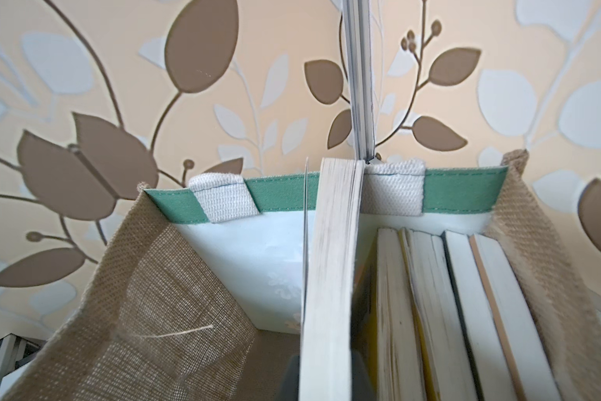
[request] For alignment with the canvas bag at (116, 394), how should the TCP move across and up or down in its own frame?
A) left 0.14 meters and up 0.09 meters
B) right 0.14 meters and up 0.09 meters
C) right 0.14 meters and down 0.09 meters
D) left 0.14 meters and down 0.09 meters
[reply] D)
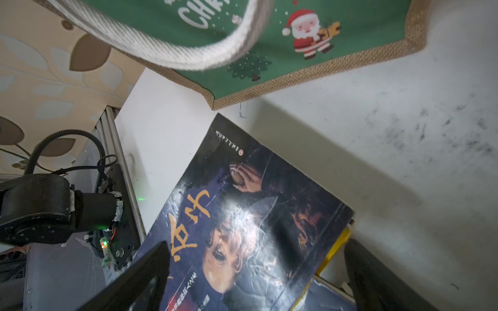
[request] For alignment with the canvas bag at (331, 42), how should the TCP move across and up or down in its own frame?
A) right 0.08 meters and up 0.10 meters
B) right 0.08 meters and down 0.10 meters
C) left 0.08 meters and down 0.10 meters
D) left 0.08 meters and up 0.10 meters
[reply] A)
